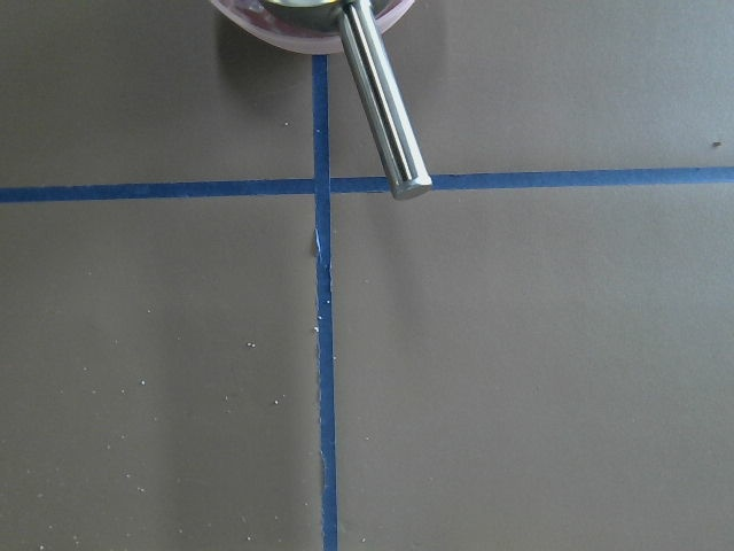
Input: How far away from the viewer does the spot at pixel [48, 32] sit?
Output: The spot at pixel [48, 32] has a depth from the camera of 35.2 cm.
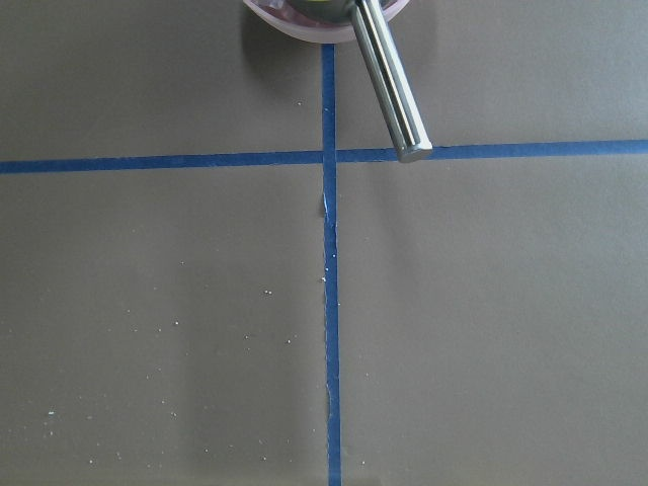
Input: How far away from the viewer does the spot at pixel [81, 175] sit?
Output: The spot at pixel [81, 175] has a depth from the camera of 37.7 cm.
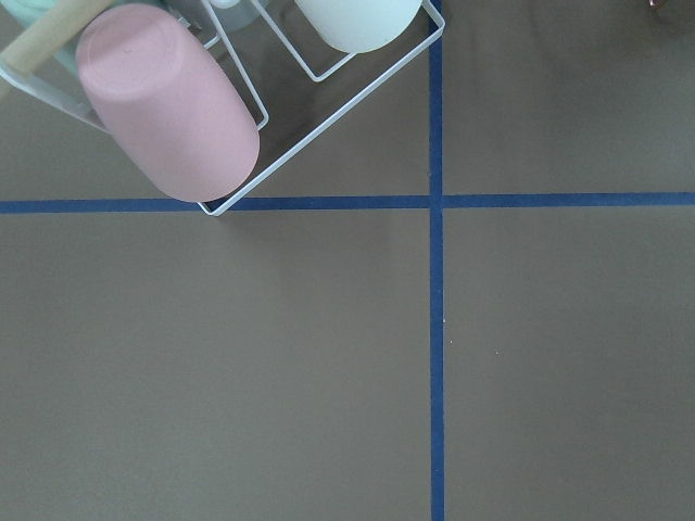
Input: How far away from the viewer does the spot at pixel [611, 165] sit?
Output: The spot at pixel [611, 165] has a depth from the camera of 37.3 cm.
